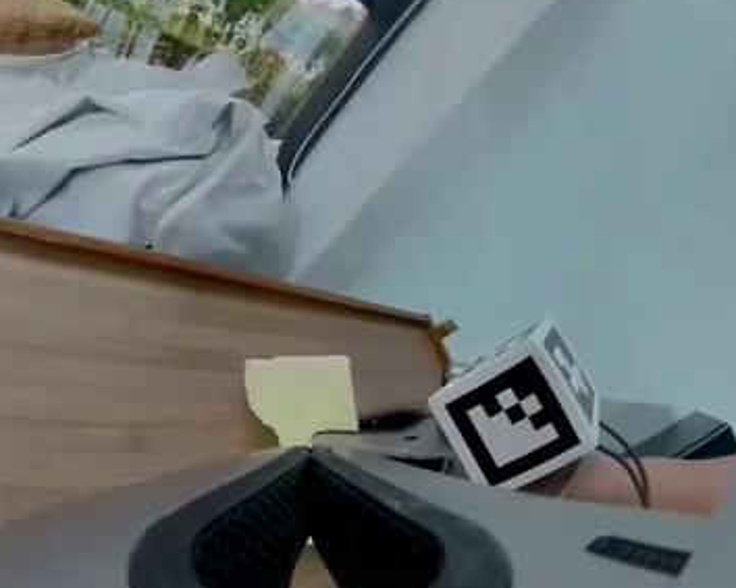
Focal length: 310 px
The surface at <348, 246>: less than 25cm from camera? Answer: no
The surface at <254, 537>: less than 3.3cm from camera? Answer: no
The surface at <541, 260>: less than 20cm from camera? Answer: no
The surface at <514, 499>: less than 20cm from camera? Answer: yes
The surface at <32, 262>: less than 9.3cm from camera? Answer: no
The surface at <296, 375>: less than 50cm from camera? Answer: yes
